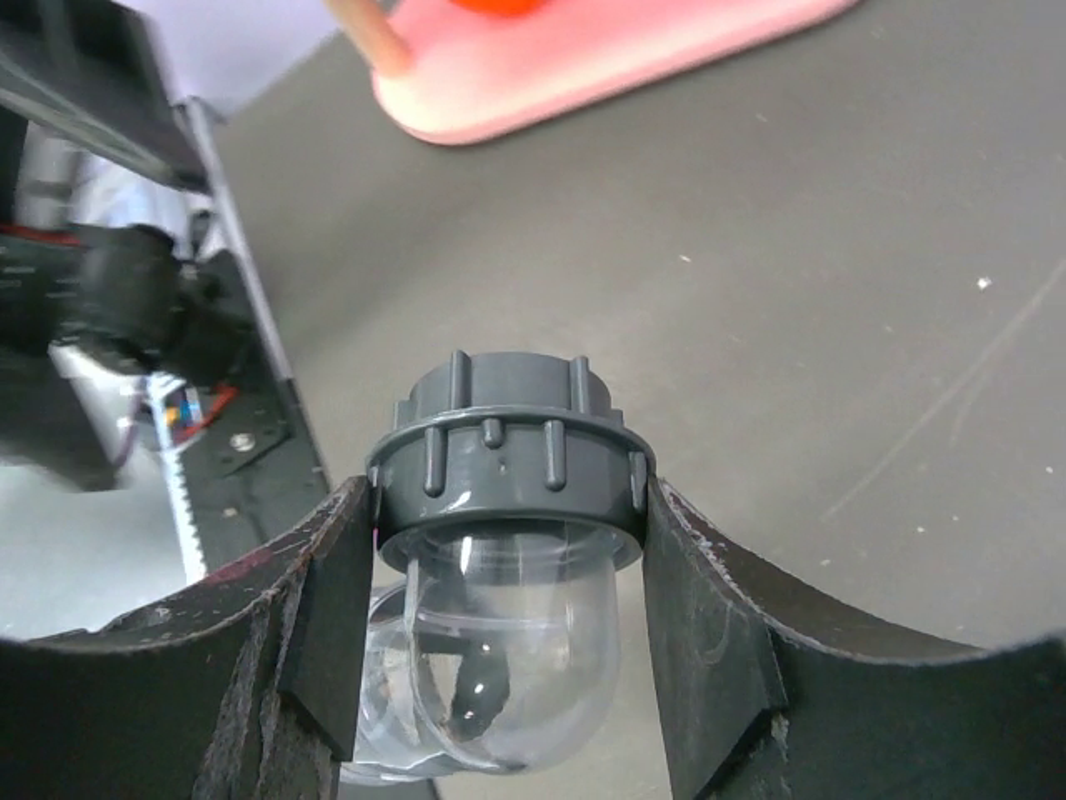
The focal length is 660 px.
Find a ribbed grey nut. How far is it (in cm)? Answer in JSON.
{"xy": [502, 434], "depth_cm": 12.8}
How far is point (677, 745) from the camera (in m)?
0.108
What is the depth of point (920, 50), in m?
0.393
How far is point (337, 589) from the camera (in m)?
0.101
